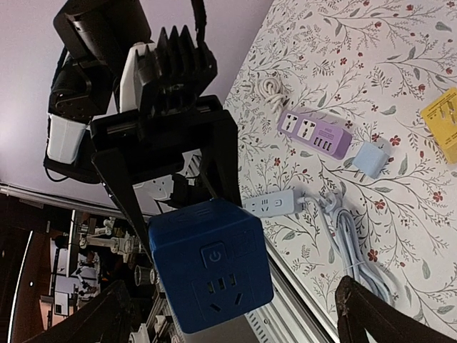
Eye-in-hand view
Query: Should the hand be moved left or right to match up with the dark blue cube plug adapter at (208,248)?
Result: Left.
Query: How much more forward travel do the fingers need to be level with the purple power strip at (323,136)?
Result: 12.1 inches.
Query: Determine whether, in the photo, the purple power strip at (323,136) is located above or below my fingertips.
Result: Above.
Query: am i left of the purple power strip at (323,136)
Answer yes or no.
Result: Yes.
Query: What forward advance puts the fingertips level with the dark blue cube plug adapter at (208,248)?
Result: 1.0 inches.
